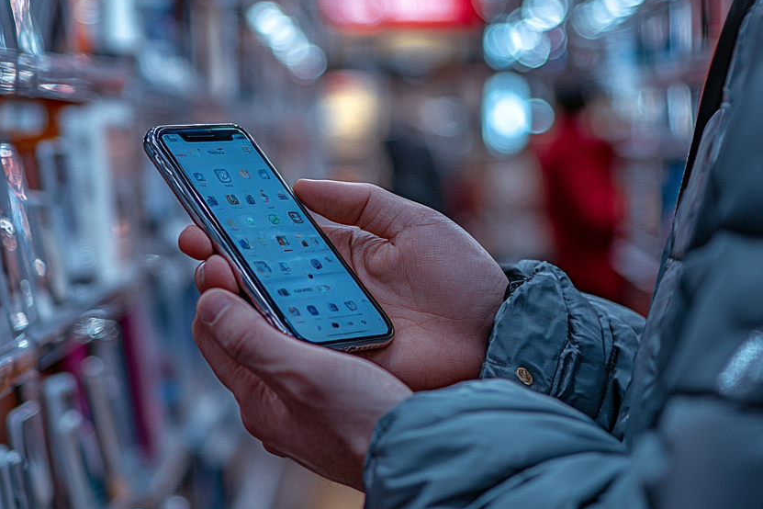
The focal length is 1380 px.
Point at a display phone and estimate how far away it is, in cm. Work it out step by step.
Position in the image: (267, 236)
Opposite edges: (170, 127), (367, 349)
Size in the image = sqrt((367 - 170)**2 + (349 - 127)**2) = 297 px
True size ~ 13.5 cm
Depth = focal length * true size / size in the image = 1380 * 13.5 / 297 = 62.7 cm
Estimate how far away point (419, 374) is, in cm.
63.2
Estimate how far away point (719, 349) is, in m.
0.439
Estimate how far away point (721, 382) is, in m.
0.435
